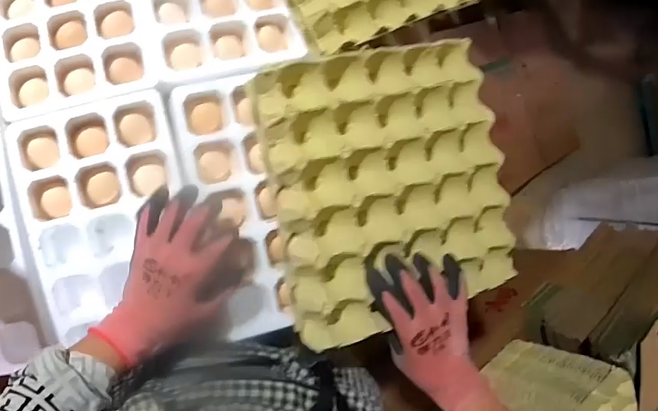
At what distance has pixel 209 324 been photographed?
18.38 inches

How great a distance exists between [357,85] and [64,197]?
34.0cm

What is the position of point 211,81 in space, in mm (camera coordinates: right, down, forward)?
(-128, -138, 496)

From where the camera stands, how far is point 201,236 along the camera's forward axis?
0.44 metres

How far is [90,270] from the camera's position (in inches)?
17.69

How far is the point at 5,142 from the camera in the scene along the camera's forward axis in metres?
0.41

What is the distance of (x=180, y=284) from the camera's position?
41.4 cm

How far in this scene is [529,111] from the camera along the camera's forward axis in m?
1.83

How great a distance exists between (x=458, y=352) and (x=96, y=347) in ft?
1.17

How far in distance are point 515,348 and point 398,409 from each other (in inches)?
10.28

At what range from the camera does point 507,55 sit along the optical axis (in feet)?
6.11

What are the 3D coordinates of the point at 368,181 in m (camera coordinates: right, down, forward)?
(0.043, -0.026, 0.515)

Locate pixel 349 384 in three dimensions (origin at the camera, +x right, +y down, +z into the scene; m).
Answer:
(0.034, 0.221, 0.557)

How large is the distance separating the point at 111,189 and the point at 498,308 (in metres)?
0.88

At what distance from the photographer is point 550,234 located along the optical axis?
5.754 feet

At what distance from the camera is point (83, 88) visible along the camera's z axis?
0.46m
